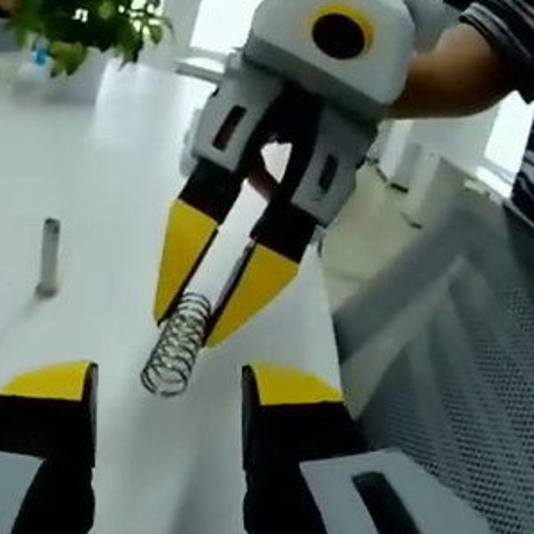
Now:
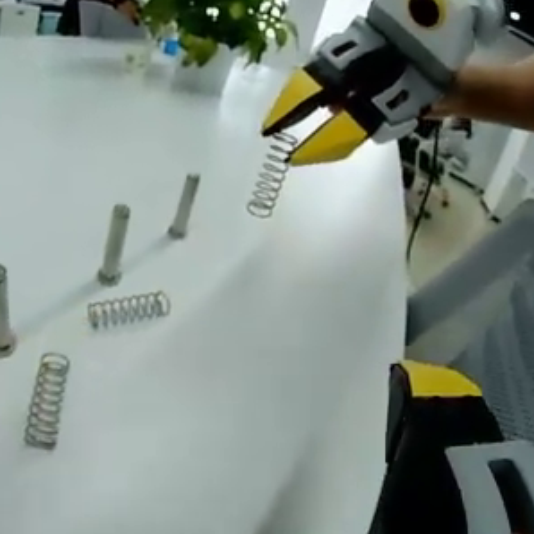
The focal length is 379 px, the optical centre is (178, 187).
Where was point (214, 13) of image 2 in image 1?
[82, 15]
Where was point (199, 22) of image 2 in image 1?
[67, 26]
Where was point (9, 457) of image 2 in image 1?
out of view
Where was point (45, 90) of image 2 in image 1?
out of view
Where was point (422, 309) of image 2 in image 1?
[352, 323]
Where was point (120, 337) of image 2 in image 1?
out of view
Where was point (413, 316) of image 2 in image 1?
[342, 331]
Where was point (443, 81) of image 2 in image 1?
moved
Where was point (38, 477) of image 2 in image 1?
out of view
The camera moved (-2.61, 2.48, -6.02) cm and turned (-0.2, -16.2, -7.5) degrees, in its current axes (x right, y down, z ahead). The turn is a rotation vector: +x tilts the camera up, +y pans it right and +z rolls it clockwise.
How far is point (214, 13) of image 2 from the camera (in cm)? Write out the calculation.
Match in image 1: (82, 15)
Lens distortion: too large to triangulate
Depth by eye ~ 82.0 cm
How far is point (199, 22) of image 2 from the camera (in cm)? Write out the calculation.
Match in image 1: (67, 26)
Lens distortion: too large to triangulate
Depth by eye ~ 83.1 cm
